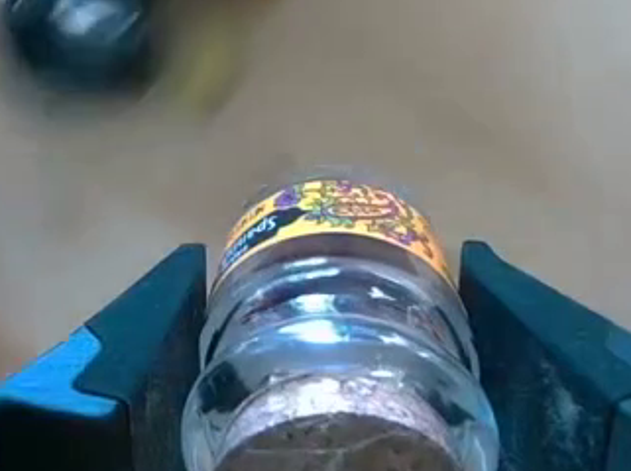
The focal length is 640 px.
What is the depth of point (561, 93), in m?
0.242
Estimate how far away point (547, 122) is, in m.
0.244
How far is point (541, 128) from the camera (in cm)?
24.4
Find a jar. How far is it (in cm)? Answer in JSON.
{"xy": [339, 415], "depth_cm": 6.1}
